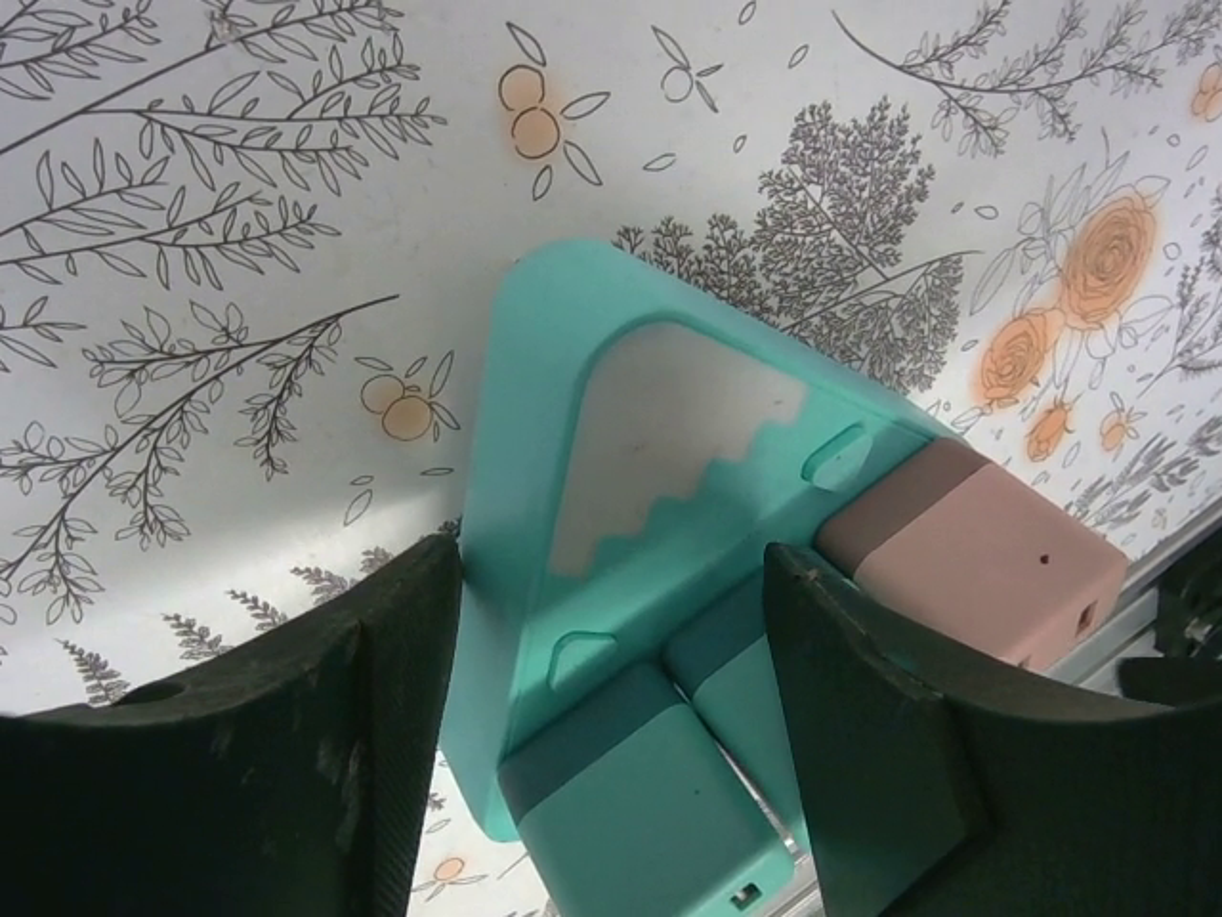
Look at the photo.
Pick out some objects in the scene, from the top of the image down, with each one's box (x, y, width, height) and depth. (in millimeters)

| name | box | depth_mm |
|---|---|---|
| pink box | [815, 439, 313, 232] | 150 |
| teal box | [664, 573, 146, 279] | 147 |
| teal box | [498, 665, 296, 252] | 136 |

